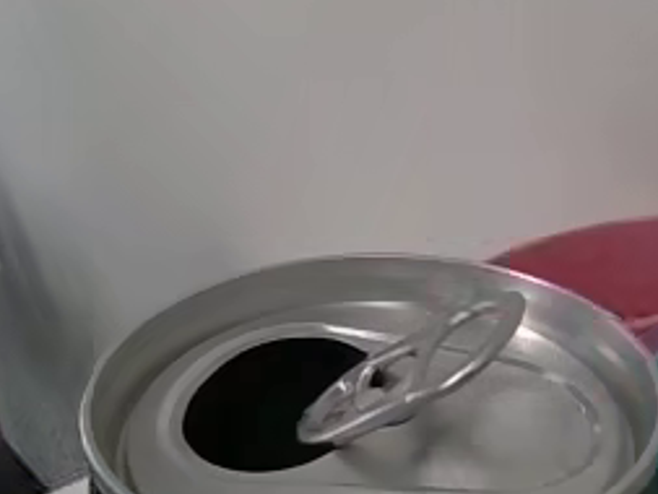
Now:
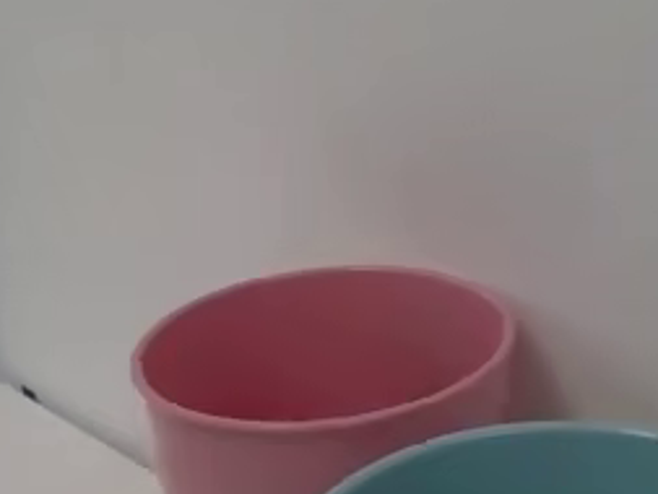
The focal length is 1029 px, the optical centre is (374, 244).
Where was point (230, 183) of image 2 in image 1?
[507, 165]
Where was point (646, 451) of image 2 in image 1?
out of view
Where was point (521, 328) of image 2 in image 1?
out of view
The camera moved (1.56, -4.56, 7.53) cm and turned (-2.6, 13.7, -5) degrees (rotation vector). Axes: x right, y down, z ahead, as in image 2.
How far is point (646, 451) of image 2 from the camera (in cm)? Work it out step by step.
In image 1: out of view, so can't triangulate
Depth by eye ≈ 33.6 cm
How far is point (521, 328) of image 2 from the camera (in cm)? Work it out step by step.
In image 1: out of view, so can't triangulate
Depth by eye ≈ 47.2 cm
